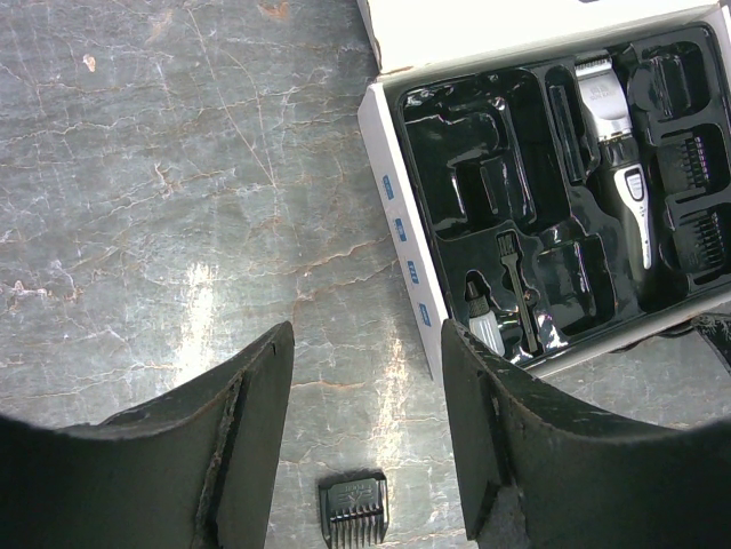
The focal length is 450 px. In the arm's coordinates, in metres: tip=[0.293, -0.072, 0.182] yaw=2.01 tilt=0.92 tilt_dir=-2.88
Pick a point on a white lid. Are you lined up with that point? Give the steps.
White lid: pixel (415, 33)
Going straight down, the gripper lands at: (316, 307)
Gap right in the picture ≈ 0.052 m
Gap up in the picture ≈ 0.165 m
Picture right, in the arm's axes = (cos(yaw), sin(yaw)) = (cos(2.01), sin(2.01)) = (-0.425, 0.905)
Picture up, in the arm's axes = (-sin(yaw), cos(yaw)) = (-0.905, -0.425)
Move = gap right × picture right + gap up × picture up = 0.052 × (-0.425, 0.905) + 0.165 × (-0.905, -0.425) = (-0.171, -0.023) m
Goal = tip + move = (0.293, -0.072) + (-0.171, -0.023) = (0.122, -0.095) m
Distance to move = √((-0.171)² + (-0.023)²) = 0.173 m
Lined up (within 0.02 m)? 0.173 ≥ 0.02, so no
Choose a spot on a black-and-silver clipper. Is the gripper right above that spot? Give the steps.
Black-and-silver clipper: pixel (623, 197)
Going straight down, the gripper lands at: (316, 307)
Gap right in the picture ≈ 0.212 m
Gap up in the picture ≈ 0.076 m
Picture right, in the arm's axes = (cos(yaw), sin(yaw)) = (cos(2.01), sin(2.01)) = (-0.425, 0.905)
Picture up, in the arm's axes = (-sin(yaw), cos(yaw)) = (-0.905, -0.425)
Move = gap right × picture right + gap up × picture up = 0.212 × (-0.425, 0.905) + 0.076 × (-0.905, -0.425) = (-0.159, 0.160) m
Goal = tip + move = (0.293, -0.072) + (-0.159, 0.160) = (0.134, 0.088) m
Distance to move = √((-0.159)² + 0.160²) = 0.226 m
Lined up (within 0.02 m)? 0.226 ≥ 0.02, so no
